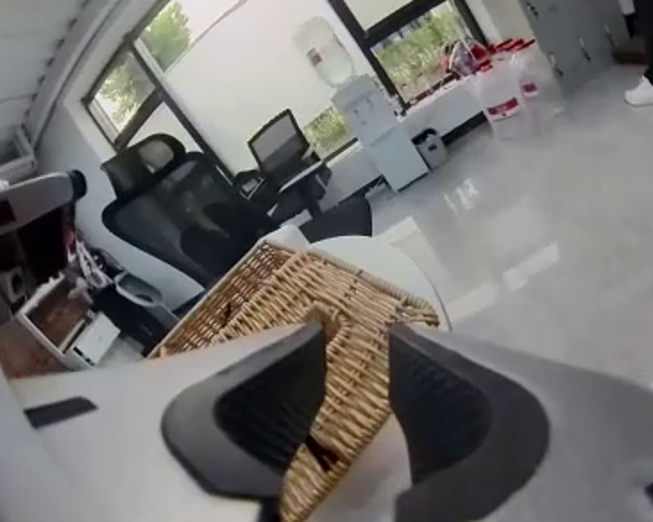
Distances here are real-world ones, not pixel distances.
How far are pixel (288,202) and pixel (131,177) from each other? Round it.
About 4 ft apart.
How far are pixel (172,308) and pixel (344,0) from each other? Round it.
About 13 ft apart.
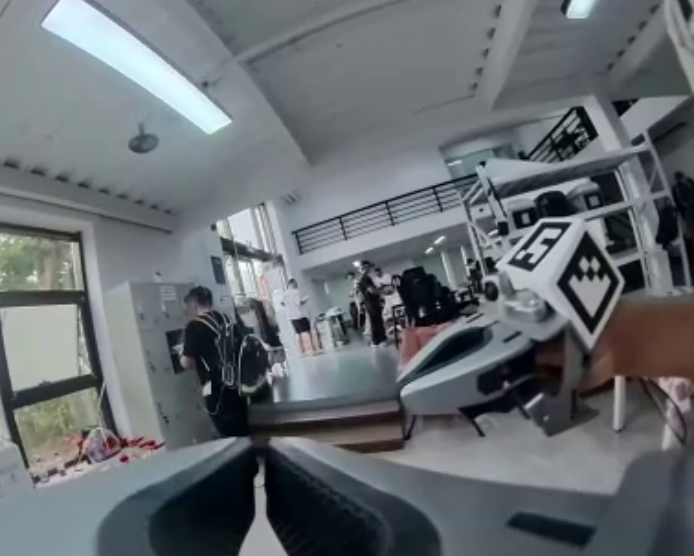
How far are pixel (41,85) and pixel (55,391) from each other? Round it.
About 8 ft apart.
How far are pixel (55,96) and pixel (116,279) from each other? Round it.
About 6 ft apart.
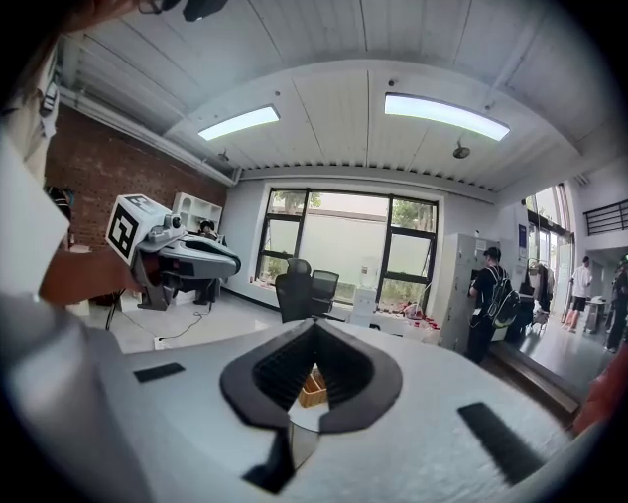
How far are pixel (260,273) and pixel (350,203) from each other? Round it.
About 8 ft apart.
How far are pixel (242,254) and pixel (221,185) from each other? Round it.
About 6 ft apart.
